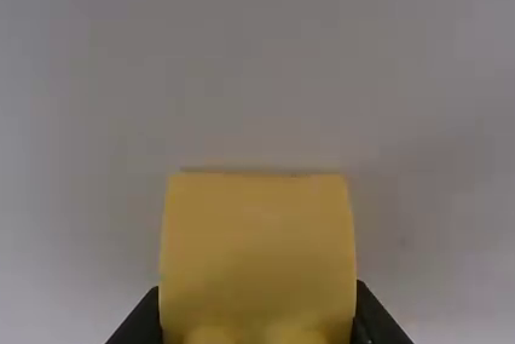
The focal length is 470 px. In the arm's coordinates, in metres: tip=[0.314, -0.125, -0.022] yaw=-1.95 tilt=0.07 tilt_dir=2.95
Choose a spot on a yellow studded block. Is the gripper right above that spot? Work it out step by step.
Yellow studded block: at (258, 246)
Spot straight below the gripper: (255, 311)
Offset right in the image ≈ 0.000 m
Offset up in the image ≈ 0.024 m
Image right, in the arm's axes = (cos(yaw), sin(yaw)) = (cos(-1.95), sin(-1.95)) = (-0.370, -0.929)
Image up, in the arm's axes = (-sin(yaw), cos(yaw)) = (0.929, -0.370)
Move = offset right × image right + offset up × image up = 0.000 × (-0.370, -0.929) + 0.024 × (0.929, -0.370) = (0.022, -0.009) m
New position = tip + move = (0.314, -0.125) + (0.022, -0.009) = (0.336, -0.134) m
Distance to move = √(0.022² + (-0.009)²) = 0.024 m
Lined up (within 0.02 m)? 0.024 ≥ 0.02, so no
